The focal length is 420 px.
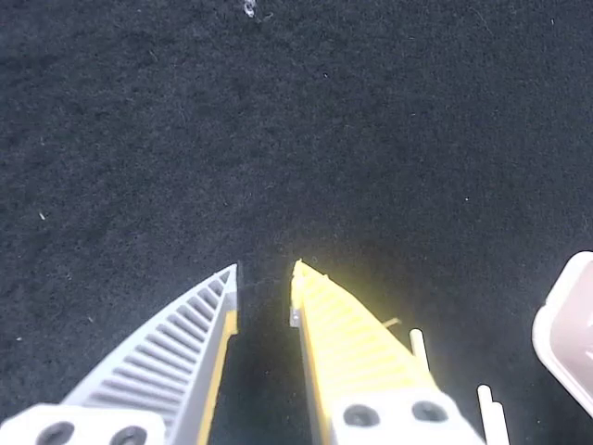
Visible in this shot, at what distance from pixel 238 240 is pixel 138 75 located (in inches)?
3.08

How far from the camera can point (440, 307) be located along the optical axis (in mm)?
202

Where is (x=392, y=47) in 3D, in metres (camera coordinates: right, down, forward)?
(0.055, -0.086, 0.216)

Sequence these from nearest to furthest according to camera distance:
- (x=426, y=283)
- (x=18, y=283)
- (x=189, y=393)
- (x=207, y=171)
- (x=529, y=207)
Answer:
(x=189, y=393), (x=18, y=283), (x=207, y=171), (x=426, y=283), (x=529, y=207)

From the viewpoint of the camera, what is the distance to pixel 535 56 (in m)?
0.25

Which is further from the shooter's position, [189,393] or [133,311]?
[133,311]

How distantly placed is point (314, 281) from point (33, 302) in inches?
3.94

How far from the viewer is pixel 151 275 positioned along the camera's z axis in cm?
16.2

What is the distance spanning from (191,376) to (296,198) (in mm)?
106

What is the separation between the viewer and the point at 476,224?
0.22 m

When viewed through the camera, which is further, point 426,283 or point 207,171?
point 426,283

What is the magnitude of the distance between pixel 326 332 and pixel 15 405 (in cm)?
11.5

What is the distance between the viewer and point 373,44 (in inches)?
8.36

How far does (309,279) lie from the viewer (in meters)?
0.13

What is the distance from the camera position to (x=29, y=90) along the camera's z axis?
0.519ft

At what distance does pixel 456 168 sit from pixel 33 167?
0.19 m

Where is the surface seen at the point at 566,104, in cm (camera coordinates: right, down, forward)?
(16.8, -6.7, 25.2)

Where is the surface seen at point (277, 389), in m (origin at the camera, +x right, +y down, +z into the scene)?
(-0.003, 0.070, 0.171)

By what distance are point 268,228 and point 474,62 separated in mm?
153

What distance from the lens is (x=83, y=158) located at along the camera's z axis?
0.16 m

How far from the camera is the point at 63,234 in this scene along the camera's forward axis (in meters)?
0.15

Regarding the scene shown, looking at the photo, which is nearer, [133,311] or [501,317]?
[133,311]

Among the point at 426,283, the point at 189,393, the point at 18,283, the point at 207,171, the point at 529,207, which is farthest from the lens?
the point at 529,207
